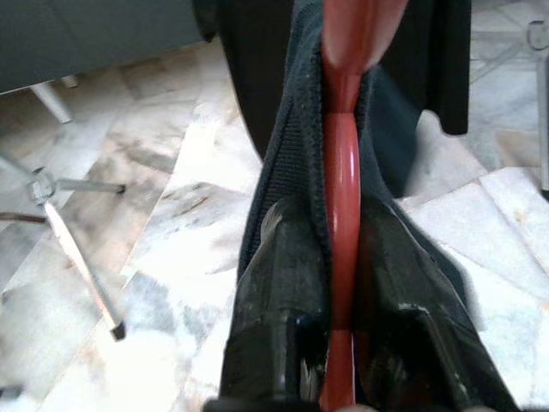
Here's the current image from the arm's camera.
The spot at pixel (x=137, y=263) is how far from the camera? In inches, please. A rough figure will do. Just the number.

36

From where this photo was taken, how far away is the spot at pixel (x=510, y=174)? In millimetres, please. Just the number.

926

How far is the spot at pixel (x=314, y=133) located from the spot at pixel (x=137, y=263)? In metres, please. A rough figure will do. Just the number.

0.95

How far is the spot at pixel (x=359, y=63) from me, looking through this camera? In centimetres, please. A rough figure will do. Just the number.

6

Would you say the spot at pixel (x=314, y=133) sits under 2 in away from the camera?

no

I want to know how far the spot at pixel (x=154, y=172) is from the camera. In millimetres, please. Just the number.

1104

